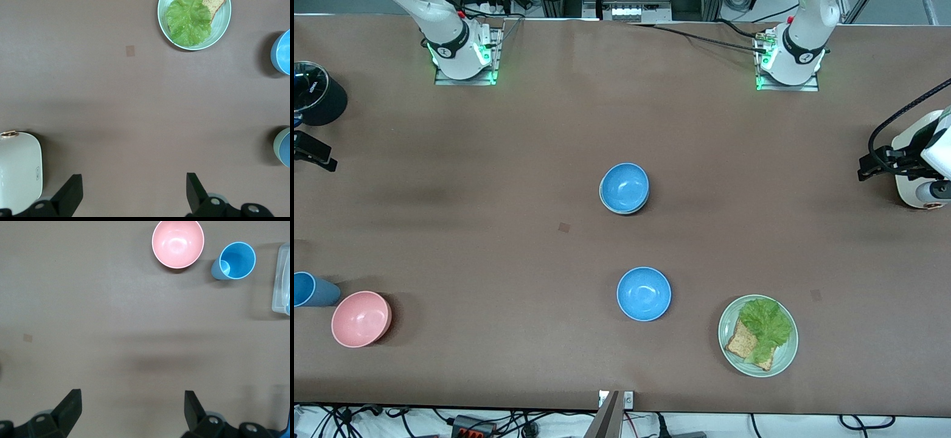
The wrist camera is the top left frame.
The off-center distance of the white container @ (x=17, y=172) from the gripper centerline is 30 centimeters left.
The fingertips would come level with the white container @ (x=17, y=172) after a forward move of 25 centimeters.
